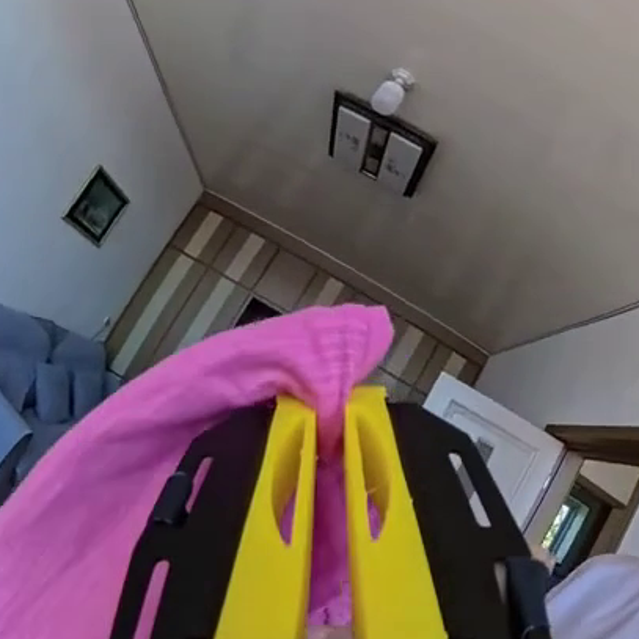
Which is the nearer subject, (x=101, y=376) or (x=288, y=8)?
(x=288, y=8)

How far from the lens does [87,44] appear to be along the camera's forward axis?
2411 mm

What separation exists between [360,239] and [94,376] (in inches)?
114.22

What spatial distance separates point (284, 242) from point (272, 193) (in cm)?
76.8

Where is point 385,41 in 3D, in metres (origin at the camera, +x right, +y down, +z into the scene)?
(0.345, -1.477, 2.088)

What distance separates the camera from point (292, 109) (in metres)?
3.005

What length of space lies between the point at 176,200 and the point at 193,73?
1.770 meters

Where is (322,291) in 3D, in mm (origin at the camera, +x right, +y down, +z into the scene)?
(38, -323, 5007)

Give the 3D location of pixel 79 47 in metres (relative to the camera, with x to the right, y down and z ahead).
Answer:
(-1.535, -1.848, 2.365)

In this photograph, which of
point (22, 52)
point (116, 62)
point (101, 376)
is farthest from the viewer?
point (101, 376)

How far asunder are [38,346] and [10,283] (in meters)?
0.545

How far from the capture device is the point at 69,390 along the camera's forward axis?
133.28 inches

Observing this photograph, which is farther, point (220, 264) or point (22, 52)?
point (220, 264)

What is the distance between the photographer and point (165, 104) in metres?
3.592

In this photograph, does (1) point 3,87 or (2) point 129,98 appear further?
(2) point 129,98

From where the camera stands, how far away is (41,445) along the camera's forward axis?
8.112 ft

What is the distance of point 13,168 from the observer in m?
2.366

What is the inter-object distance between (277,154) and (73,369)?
2.580 meters

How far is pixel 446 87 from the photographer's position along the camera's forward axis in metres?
2.156

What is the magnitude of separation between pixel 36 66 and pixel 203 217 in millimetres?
2939

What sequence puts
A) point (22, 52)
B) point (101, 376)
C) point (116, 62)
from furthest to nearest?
point (101, 376)
point (116, 62)
point (22, 52)

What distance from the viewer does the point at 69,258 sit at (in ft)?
11.076

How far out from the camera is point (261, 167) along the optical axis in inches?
157.42
